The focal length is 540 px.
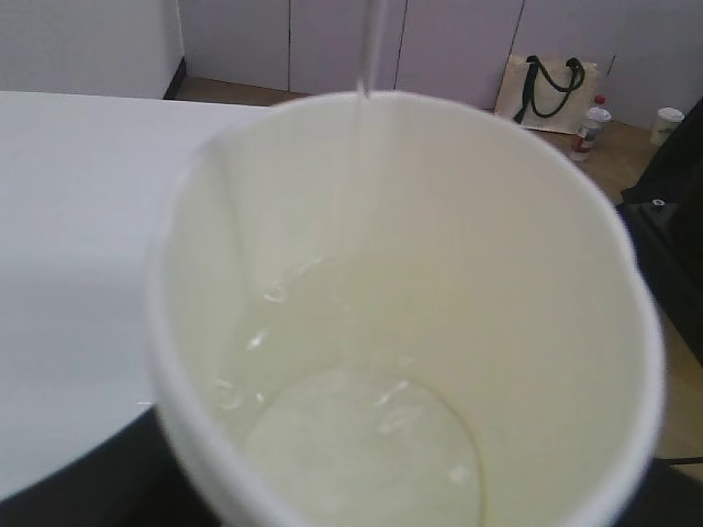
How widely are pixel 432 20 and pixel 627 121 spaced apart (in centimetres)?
89.8

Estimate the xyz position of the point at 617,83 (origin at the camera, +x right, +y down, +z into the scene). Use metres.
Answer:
(0.985, -0.598, 2.018)

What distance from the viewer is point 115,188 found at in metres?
0.354

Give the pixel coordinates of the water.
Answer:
(349, 329)

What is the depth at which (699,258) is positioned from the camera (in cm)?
30.0

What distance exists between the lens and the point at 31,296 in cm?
27.7

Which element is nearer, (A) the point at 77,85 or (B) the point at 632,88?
(A) the point at 77,85

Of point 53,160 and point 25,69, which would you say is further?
point 25,69

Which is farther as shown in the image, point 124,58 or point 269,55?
point 269,55

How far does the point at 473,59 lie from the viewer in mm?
1913

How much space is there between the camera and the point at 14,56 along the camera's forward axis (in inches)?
33.18

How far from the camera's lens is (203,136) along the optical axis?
1.366 feet

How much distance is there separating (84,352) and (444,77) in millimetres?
1872

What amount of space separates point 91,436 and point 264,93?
177.7 centimetres

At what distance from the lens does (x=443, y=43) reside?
1.866 meters

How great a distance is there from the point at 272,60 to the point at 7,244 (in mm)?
1632

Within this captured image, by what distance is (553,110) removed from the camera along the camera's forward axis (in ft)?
6.563

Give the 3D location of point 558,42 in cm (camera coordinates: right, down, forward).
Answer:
(72.5, -71.3, 191.1)
